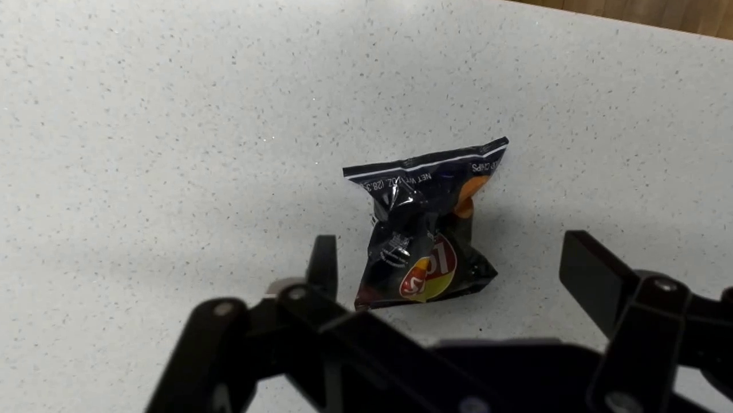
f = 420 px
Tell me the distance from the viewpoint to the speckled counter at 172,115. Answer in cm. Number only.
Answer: 33.8
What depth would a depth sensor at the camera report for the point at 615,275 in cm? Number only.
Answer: 12.4
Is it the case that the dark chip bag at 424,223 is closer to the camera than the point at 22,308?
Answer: yep
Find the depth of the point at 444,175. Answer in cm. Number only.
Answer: 30.5
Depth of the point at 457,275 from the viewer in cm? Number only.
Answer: 35.0
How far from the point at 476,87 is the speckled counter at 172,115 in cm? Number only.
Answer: 24.9
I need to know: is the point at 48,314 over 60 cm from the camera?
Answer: nope
